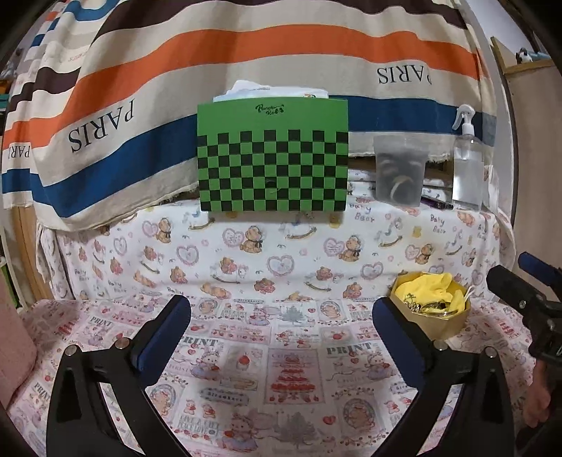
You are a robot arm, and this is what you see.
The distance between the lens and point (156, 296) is 12 inches.
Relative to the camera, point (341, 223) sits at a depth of 11 inches.
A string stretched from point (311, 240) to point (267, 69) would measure 11 inches.
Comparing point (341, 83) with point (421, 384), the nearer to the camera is point (421, 384).
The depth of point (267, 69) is 11 inches.
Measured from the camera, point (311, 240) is 11 inches away.
